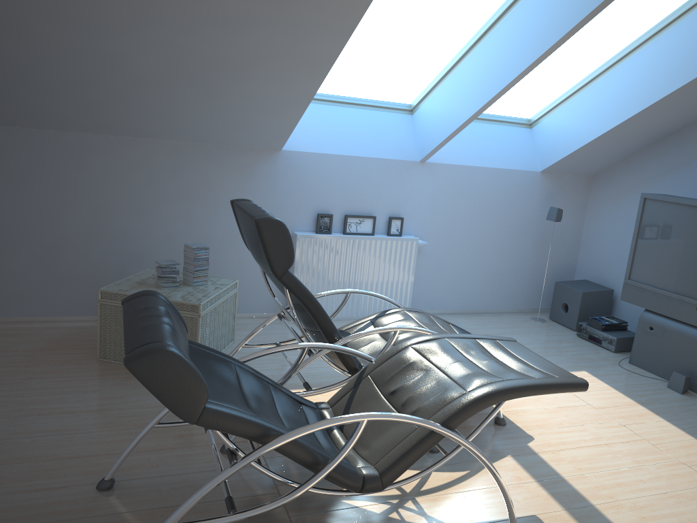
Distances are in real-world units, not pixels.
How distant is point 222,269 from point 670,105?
13.0 feet

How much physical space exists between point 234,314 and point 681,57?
3.98 meters

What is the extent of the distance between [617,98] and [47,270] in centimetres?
494

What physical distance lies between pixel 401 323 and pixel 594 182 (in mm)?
3514

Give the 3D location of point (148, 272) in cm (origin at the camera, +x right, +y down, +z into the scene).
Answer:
(-154, 9, 463)

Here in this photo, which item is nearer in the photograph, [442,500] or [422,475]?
[422,475]

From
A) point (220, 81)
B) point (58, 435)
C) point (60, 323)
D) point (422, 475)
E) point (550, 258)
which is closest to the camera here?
point (422, 475)

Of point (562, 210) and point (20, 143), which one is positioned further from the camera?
point (562, 210)

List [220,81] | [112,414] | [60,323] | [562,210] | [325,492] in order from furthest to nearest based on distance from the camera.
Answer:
[562,210] > [60,323] > [220,81] > [112,414] > [325,492]

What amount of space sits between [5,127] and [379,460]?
3.72m

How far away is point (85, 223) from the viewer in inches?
187

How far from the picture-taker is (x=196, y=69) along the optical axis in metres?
3.89

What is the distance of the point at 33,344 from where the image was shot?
14.2 feet

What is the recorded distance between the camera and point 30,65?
371cm

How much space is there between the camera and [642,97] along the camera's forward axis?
4975 millimetres

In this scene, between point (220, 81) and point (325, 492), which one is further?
point (220, 81)

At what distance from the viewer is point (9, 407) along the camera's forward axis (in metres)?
3.42

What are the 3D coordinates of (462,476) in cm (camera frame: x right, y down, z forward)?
(60, 113, 317)

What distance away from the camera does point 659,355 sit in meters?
4.95

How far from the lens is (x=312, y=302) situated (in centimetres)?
322

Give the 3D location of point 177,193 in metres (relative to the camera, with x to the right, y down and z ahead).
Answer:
(-1.40, -0.55, 4.94)

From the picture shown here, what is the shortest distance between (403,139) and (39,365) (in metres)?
3.57

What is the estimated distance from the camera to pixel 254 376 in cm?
276
